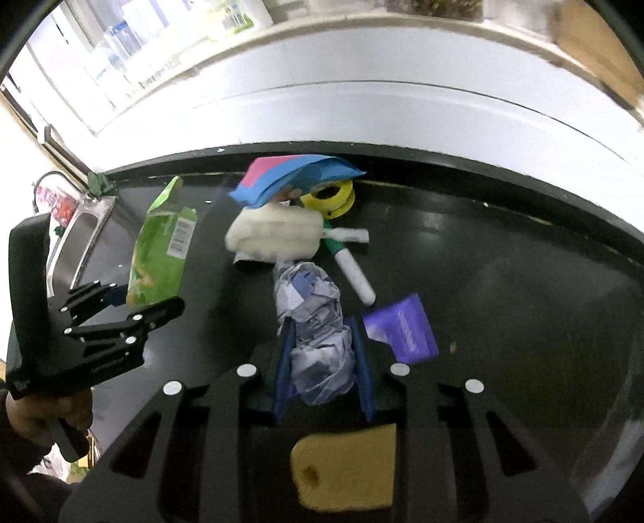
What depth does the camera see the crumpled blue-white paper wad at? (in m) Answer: 0.114
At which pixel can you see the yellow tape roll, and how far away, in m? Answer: x=336, y=199, 0.229 m
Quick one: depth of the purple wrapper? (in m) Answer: 0.178
